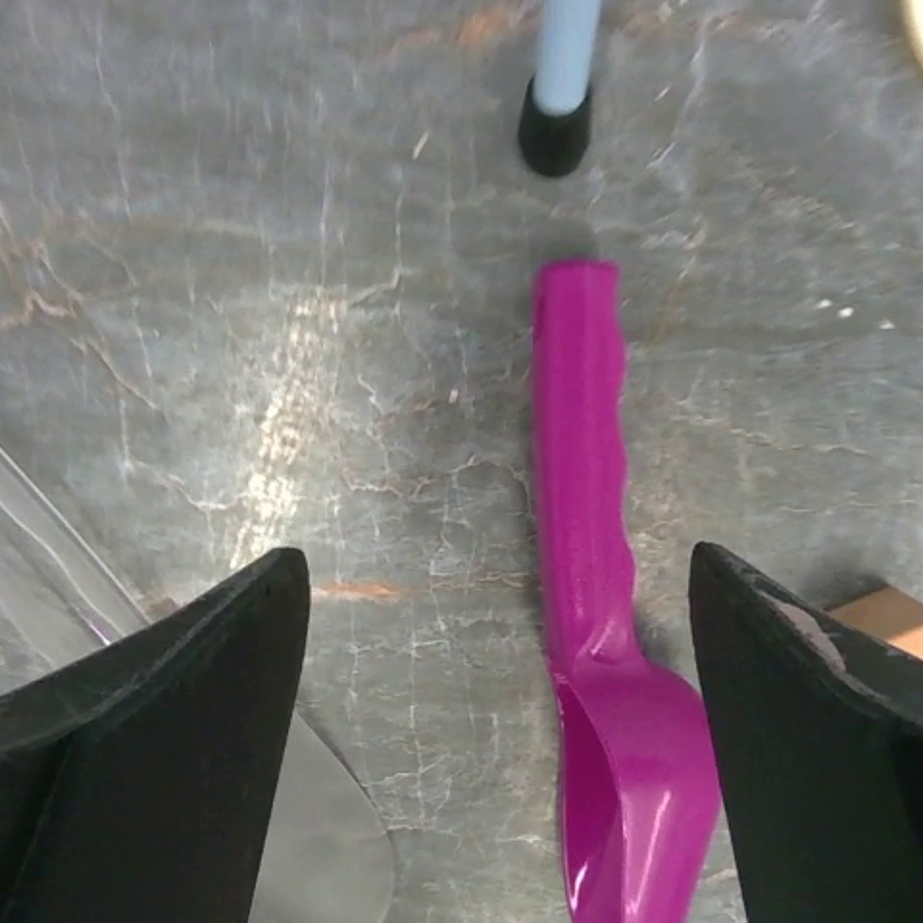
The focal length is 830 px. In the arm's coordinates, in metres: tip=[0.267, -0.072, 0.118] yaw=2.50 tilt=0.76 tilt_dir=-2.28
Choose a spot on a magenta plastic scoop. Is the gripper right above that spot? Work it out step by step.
Magenta plastic scoop: at (581, 481)
Spot straight below the gripper: (475, 482)
Offset right in the image ~ 0.028 m
Offset up in the image ~ 0.004 m
Image right, in the arm's axes = (cos(yaw), sin(yaw)) = (cos(2.50), sin(2.50)) = (-0.801, 0.598)
Image up, in the arm's axes = (-sin(yaw), cos(yaw)) = (-0.598, -0.801)
Move = offset right * image right + offset up * image up = 0.028 * (-0.801, 0.598) + 0.004 * (-0.598, -0.801) = (-0.025, 0.014) m
Goal = tip + move = (0.267, -0.072) + (-0.025, 0.014) = (0.242, -0.058) m
Distance to move = sqrt((-0.025)**2 + 0.014**2) = 0.029 m
Lined up (within 0.02 m)? 0.029 >= 0.02, so no
